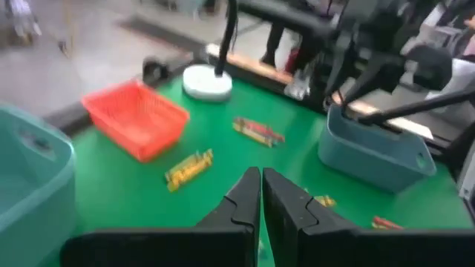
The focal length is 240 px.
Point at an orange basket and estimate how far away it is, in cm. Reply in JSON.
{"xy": [136, 116], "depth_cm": 48.3}
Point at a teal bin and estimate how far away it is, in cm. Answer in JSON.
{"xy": [384, 158], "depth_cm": 42.5}
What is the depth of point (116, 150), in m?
0.409
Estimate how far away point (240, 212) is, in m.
0.065
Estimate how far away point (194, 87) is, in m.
0.568
